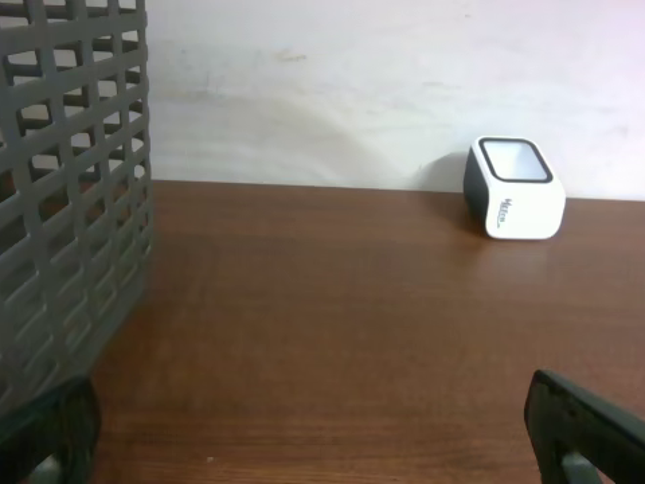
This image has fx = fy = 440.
from the fingertips, is the grey basket at (20,213) under 4 in away Nope.
